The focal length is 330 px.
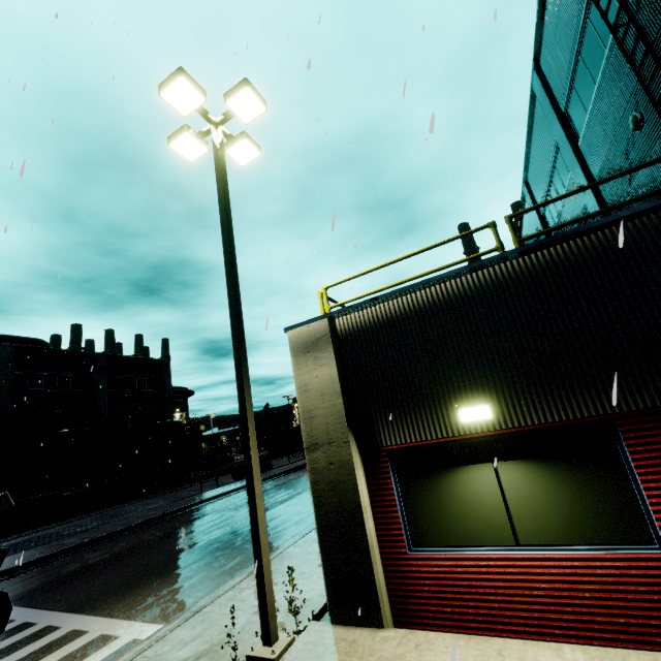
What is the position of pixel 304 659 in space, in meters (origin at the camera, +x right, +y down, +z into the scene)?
(-0.36, 4.49, 4.52)

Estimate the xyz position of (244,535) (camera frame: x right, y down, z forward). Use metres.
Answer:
(-3.13, 7.45, 12.01)

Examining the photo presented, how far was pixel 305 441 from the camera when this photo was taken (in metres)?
5.95

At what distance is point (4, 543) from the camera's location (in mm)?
18828

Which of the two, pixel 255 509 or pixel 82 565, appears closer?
pixel 255 509

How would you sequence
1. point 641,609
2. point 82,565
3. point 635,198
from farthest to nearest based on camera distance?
point 82,565, point 635,198, point 641,609

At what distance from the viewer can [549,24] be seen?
11.1m

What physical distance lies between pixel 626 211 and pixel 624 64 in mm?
7065

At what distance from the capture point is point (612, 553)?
13.2 feet

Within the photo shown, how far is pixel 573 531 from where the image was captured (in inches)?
170

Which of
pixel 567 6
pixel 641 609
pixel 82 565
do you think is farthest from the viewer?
pixel 82 565

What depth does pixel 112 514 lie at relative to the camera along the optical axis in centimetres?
2331

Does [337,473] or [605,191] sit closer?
[337,473]

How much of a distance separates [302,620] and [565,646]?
375 cm

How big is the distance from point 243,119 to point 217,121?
1.91 ft

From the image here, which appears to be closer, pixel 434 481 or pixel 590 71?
pixel 434 481

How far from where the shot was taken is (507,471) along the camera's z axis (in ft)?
15.6

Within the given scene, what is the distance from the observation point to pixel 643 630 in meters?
3.79

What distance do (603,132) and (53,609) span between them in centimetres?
2026

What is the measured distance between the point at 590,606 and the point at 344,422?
3.80 meters

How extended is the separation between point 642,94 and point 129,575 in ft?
61.6

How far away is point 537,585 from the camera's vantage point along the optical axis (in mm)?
4289

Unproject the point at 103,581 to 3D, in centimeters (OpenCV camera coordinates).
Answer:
(-677, 751, 987)
